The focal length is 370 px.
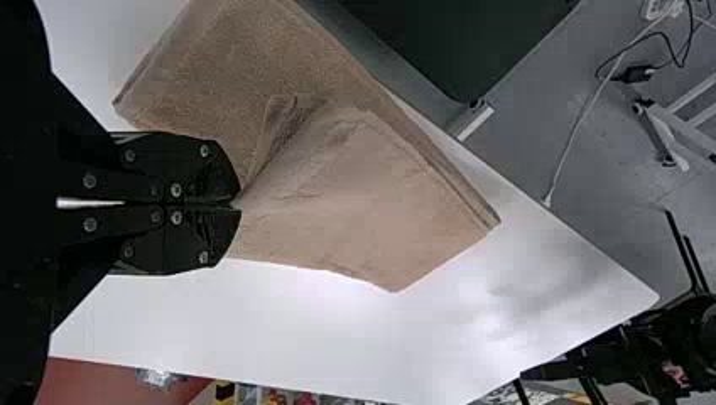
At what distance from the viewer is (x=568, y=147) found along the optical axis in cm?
152.2

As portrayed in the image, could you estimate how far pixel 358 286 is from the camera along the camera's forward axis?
550 millimetres

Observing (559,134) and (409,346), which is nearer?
(409,346)

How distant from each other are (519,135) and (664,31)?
1.833 ft

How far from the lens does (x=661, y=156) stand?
164.7 centimetres

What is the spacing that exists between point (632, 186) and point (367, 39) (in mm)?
1501

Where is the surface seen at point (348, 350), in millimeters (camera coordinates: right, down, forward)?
(-28, 278, 681)

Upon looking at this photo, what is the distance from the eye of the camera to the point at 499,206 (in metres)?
0.483

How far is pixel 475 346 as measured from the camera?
0.762 meters

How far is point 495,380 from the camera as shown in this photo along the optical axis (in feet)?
2.996

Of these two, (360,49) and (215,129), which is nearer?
(215,129)

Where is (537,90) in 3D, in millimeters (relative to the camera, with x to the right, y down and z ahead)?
(629, -400, 1317)

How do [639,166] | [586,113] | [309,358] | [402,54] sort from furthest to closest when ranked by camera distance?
1. [639,166]
2. [586,113]
3. [402,54]
4. [309,358]

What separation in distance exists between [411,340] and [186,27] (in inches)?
24.41

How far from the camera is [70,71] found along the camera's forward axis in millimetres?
290

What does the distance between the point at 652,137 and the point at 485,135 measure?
0.791 m

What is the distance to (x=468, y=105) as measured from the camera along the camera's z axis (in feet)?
4.217

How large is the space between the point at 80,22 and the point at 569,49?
137.4 centimetres

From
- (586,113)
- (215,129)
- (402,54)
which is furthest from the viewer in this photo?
(586,113)

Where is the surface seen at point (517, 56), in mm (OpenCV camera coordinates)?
(359, -337, 850)

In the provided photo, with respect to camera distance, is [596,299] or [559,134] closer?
[596,299]

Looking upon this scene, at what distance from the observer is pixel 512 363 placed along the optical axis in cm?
85.5

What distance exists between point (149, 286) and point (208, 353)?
20.1 centimetres
